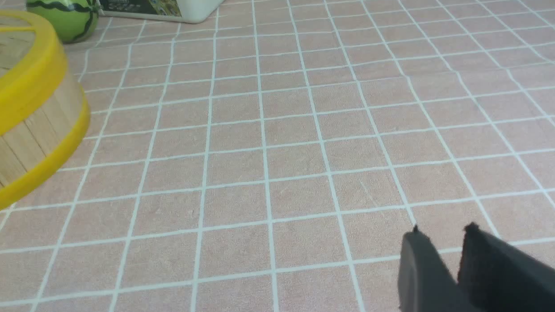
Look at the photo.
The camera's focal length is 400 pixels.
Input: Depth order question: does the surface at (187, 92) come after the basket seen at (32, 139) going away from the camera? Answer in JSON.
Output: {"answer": true}
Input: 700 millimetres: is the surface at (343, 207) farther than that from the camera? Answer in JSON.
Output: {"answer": false}
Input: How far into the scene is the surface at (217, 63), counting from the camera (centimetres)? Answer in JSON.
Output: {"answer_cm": 46.2}
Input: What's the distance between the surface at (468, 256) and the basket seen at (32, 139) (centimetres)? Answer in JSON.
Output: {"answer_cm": 32.2}
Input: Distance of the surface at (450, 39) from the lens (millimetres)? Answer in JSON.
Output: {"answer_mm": 463}
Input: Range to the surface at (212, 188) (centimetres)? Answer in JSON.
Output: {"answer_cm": 31.8}
